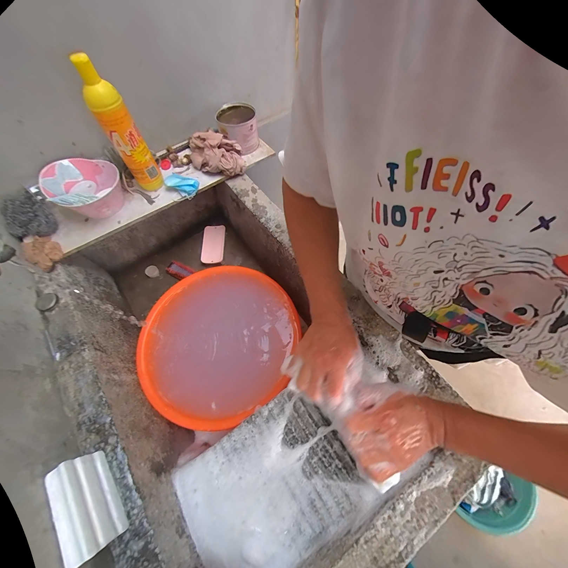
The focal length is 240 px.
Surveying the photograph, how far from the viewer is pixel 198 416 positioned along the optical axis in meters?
0.461

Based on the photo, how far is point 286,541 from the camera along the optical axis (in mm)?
359

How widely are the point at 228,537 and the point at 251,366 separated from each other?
0.830ft

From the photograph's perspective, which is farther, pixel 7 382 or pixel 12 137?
pixel 12 137

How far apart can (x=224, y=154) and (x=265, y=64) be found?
0.287 m

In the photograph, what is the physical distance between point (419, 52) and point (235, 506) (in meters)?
0.557

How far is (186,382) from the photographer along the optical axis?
496mm

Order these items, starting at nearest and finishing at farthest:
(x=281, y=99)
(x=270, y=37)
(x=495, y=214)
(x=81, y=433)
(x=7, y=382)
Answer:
(x=495, y=214), (x=7, y=382), (x=81, y=433), (x=270, y=37), (x=281, y=99)

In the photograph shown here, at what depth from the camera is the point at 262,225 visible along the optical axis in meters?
0.544

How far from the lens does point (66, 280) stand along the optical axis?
49.2 cm

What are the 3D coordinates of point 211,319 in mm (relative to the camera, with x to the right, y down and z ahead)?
(-166, 81, 554)

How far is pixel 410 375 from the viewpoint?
39.3cm

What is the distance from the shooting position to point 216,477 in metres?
0.402

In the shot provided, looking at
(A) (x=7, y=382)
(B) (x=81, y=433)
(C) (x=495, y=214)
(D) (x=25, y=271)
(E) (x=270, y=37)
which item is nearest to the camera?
(C) (x=495, y=214)

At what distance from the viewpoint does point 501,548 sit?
0.863 m

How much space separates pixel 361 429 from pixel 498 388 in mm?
1198

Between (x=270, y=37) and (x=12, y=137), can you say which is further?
(x=270, y=37)

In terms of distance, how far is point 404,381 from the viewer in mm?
391

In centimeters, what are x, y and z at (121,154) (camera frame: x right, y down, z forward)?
(-32.8, -26.1, 48.7)

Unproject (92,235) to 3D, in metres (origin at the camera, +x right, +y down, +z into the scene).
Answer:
(-0.408, -0.103, 0.512)

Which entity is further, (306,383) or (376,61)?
(306,383)

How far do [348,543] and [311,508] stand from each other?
67mm

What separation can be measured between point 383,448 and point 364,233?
26.6 centimetres
